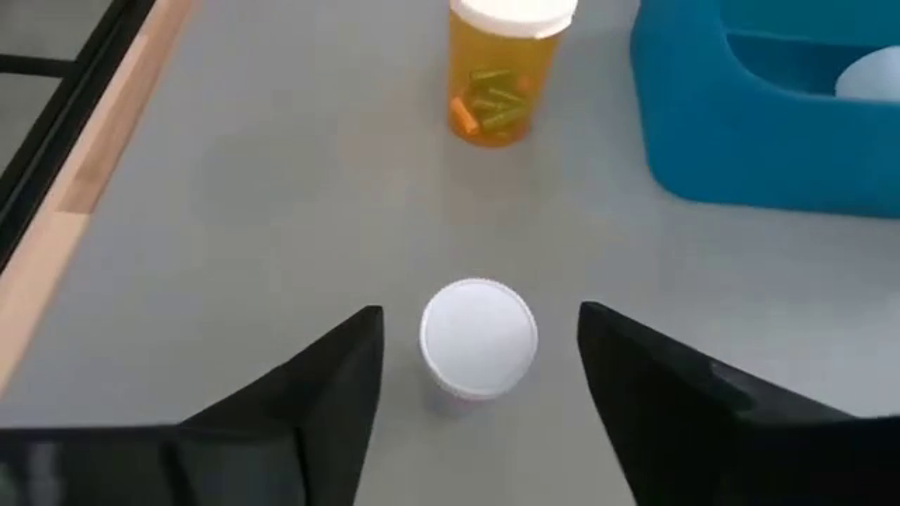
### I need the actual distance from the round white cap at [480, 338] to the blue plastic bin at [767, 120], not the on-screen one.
Roughly 11.1 cm.

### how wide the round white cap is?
Best guess: 2.5 cm.

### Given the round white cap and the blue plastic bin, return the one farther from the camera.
The blue plastic bin sits farther back.

